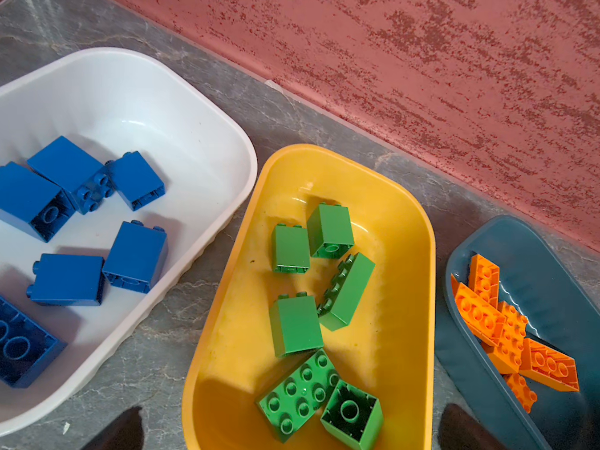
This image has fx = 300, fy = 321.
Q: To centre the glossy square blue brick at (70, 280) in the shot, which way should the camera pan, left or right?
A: Left.
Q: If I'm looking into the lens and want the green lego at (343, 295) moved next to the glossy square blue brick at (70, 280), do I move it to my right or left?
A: Right.
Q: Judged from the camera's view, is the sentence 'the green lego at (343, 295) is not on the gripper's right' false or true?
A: False.
